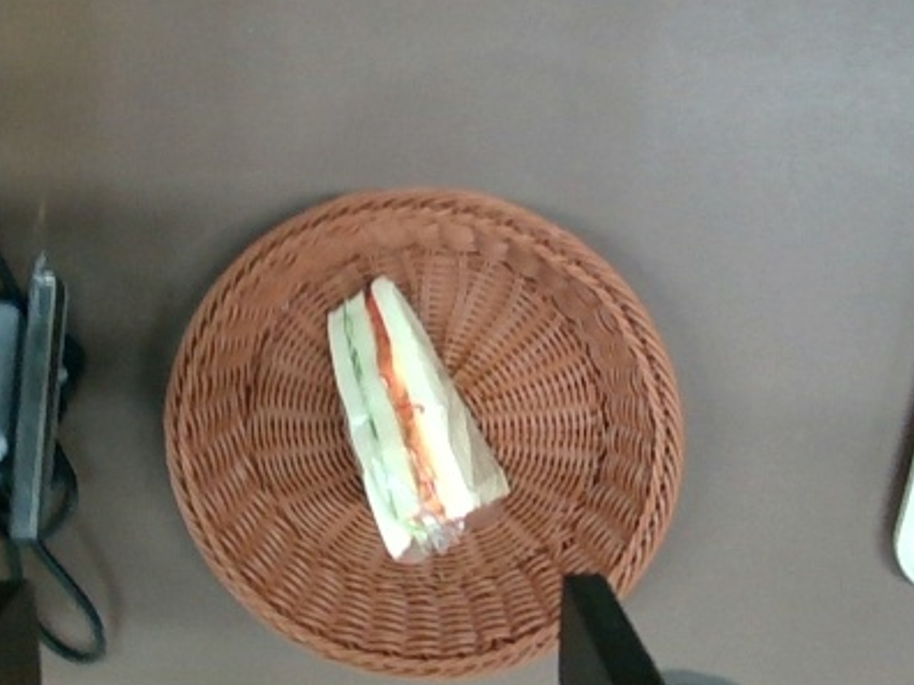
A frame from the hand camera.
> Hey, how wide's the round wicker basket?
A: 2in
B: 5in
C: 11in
C
